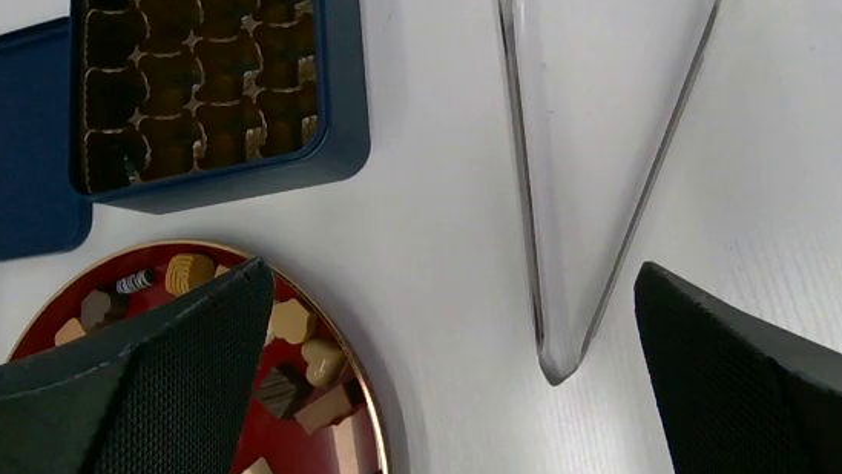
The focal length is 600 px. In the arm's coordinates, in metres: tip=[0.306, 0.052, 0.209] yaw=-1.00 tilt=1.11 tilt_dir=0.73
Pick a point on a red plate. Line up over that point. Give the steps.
Red plate: at (318, 468)
Where the gripper would land: (564, 309)
Gap right in the picture ≈ -0.146 m
Gap up in the picture ≈ -0.093 m
Picture right, in the arm's axes = (cos(yaw), sin(yaw)) = (cos(-1.00), sin(-1.00)) = (0.540, -0.841)
Picture up, in the arm's axes = (-sin(yaw), cos(yaw)) = (0.841, 0.540)
Move = gap right · picture right + gap up · picture up = -0.146 · (0.540, -0.841) + (-0.093) · (0.841, 0.540) = (-0.157, 0.073) m
Goal = tip + move = (0.306, 0.052) + (-0.157, 0.073) = (0.149, 0.125) m
Distance to move = √((-0.157)² + 0.073²) = 0.173 m
Lined up before the move (within 0.02 m)? 0.173 ≥ 0.02, so no
